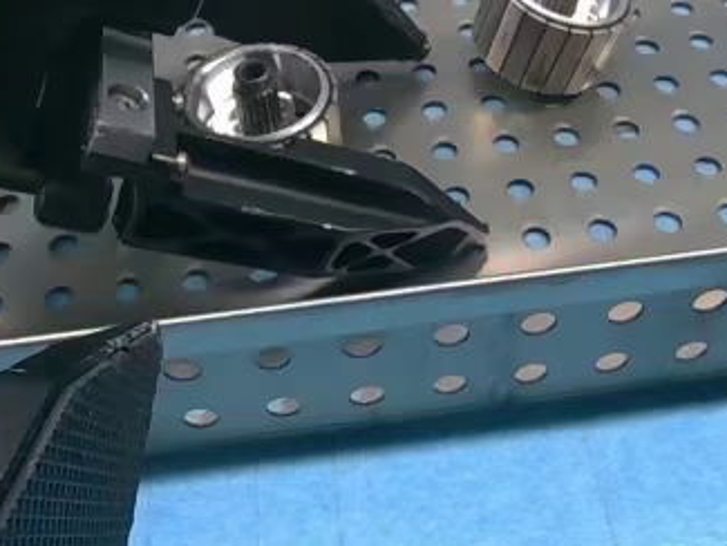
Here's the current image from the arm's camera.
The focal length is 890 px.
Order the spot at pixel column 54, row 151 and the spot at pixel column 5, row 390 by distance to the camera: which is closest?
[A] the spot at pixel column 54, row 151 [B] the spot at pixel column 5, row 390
B
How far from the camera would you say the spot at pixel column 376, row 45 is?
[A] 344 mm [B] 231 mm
B
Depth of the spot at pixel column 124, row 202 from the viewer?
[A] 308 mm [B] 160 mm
B
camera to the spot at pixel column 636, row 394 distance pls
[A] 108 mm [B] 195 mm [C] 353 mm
B
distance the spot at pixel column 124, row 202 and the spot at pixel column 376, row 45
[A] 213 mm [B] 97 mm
B
